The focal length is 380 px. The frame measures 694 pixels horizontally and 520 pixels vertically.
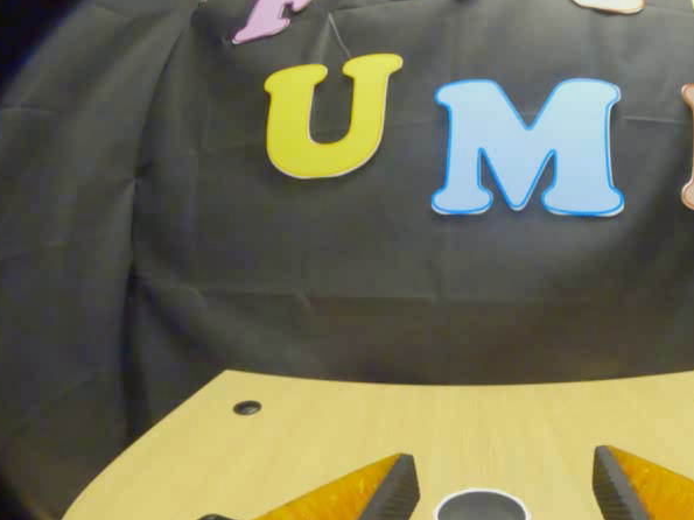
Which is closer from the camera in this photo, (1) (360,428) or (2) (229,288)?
(1) (360,428)

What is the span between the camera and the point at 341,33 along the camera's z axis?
648mm

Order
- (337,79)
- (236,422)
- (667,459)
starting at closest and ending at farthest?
1. (667,459)
2. (236,422)
3. (337,79)

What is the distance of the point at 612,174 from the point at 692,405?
474 mm

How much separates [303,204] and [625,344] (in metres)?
0.668

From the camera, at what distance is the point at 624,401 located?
0.408 metres

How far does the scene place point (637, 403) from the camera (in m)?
0.395

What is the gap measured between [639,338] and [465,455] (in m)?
0.421

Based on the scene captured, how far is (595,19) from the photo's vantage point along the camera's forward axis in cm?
44.9

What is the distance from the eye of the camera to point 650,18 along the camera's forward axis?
15.67 inches

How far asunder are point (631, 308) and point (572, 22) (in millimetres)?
629

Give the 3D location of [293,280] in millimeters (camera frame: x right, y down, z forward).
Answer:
(-108, 43, 735)

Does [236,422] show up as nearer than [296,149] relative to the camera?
Yes

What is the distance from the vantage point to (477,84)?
22.18 inches

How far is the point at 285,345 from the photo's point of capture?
0.762 meters

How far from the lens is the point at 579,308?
537mm

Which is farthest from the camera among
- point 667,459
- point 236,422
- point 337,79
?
point 337,79

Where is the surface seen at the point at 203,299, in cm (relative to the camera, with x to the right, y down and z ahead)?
(-35.3, 9.2, 84.7)

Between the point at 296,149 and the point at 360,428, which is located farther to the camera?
the point at 296,149

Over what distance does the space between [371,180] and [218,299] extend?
454mm

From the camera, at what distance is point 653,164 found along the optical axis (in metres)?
0.458

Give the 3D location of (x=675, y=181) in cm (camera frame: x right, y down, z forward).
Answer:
(53.6, -17.5, 44.0)

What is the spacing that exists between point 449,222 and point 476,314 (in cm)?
18.8
